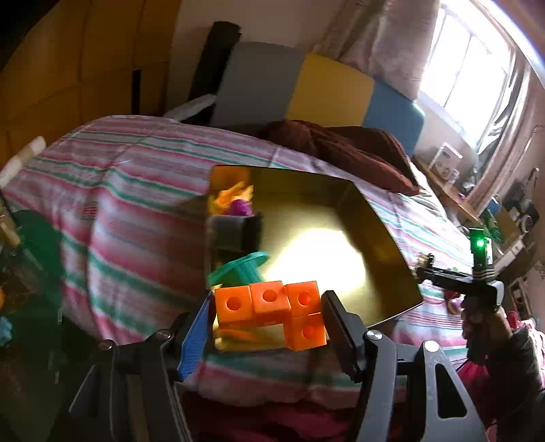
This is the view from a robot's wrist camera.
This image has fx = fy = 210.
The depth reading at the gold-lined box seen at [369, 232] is 349 millimeters.
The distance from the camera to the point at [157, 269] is 234 millimeters.
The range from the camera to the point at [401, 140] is 898 millimeters.
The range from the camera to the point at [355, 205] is 383 millimeters.
